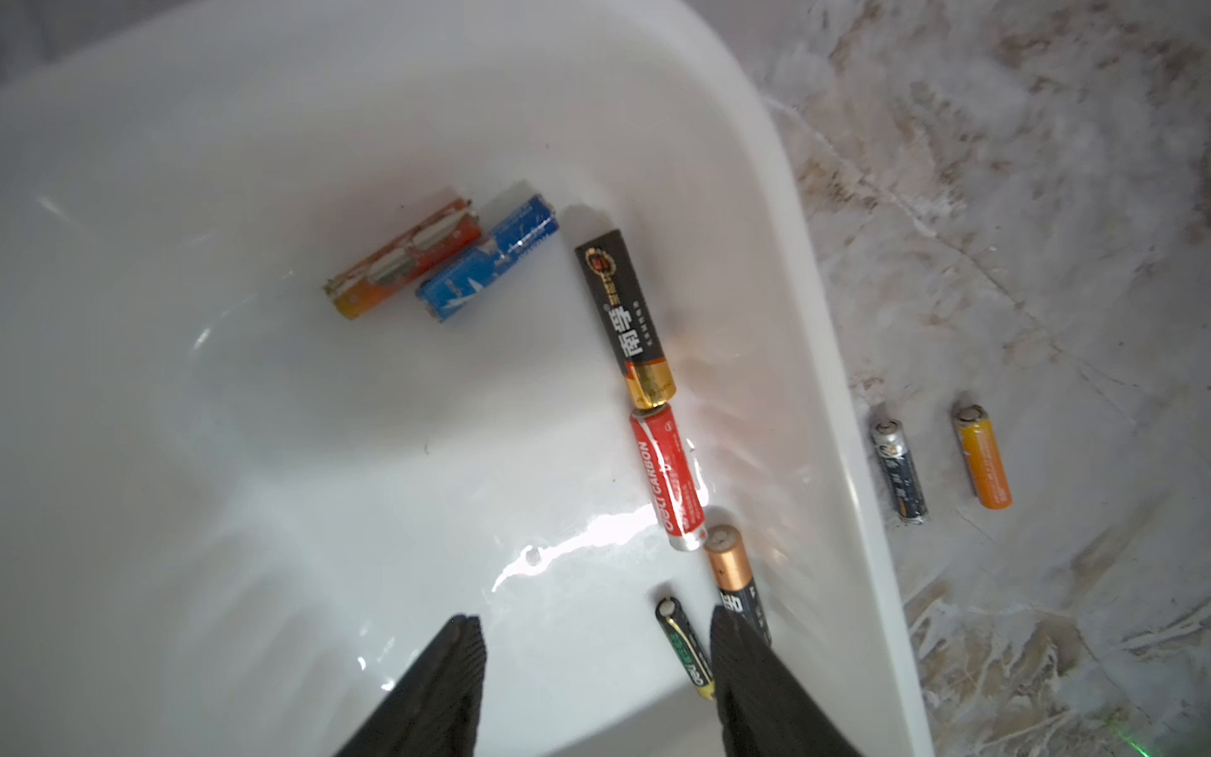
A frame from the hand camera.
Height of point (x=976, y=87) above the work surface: 0.0 cm.
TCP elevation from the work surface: 5.8 cm.
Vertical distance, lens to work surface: 13.6 cm.
